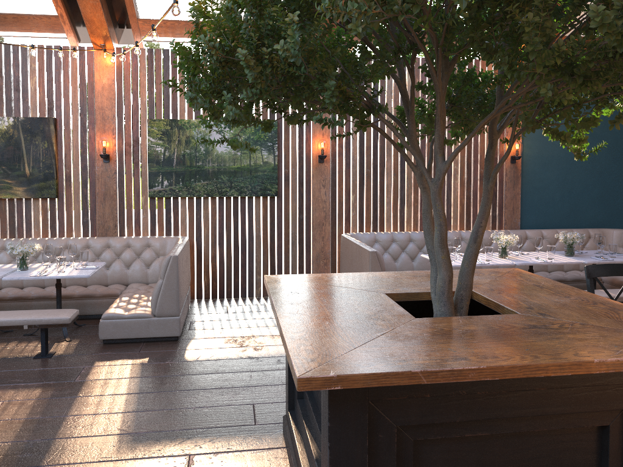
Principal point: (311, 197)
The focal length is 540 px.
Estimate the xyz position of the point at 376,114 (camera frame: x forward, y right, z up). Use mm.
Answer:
(2576, 313, 395)

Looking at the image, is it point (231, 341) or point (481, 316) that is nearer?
point (481, 316)

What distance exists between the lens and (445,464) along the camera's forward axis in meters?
2.13

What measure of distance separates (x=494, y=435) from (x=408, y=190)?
5.39 m

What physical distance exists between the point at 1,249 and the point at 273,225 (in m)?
3.30

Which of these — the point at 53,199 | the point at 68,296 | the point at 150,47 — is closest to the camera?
the point at 68,296

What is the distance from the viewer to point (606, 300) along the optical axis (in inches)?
111

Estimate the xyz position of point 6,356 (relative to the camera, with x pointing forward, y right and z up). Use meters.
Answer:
(4.88, -2.76, -1.45)

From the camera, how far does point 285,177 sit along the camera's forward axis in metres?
7.14

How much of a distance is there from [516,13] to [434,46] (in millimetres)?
507

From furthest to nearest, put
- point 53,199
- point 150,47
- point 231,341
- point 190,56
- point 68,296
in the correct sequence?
point 150,47, point 53,199, point 68,296, point 231,341, point 190,56

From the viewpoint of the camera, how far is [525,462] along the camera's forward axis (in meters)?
2.18

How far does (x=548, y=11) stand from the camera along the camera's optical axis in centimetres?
210

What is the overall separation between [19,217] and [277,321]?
5.41 m

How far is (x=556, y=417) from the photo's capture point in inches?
84.4

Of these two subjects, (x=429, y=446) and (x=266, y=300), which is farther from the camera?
(x=266, y=300)

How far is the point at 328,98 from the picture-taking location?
7.84ft

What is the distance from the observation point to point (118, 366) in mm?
4633

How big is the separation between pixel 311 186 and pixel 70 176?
10.1 ft

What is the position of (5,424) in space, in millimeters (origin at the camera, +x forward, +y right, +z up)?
(3562, -2027, -1507)

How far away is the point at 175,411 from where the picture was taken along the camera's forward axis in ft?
12.3

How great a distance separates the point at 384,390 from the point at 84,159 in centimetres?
585

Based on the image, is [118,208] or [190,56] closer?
[190,56]
